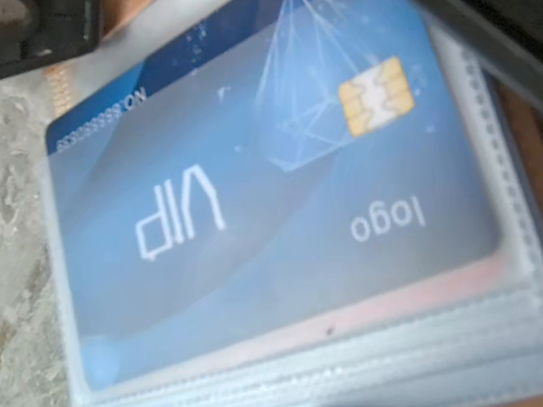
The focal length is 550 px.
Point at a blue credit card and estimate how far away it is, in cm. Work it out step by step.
Position in the image: (265, 176)
Opposite edges: (182, 35), (308, 319)
Span in the image = sqrt((308 - 182)^2 + (319 - 35)^2) = 311 px
True span: about 5.4 cm
Depth = focal length * true span / span in the image = 550 * 5.4 / 311 = 9.5 cm
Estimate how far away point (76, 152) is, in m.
0.114
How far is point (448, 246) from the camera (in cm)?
7.6
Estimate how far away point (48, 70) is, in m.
0.142
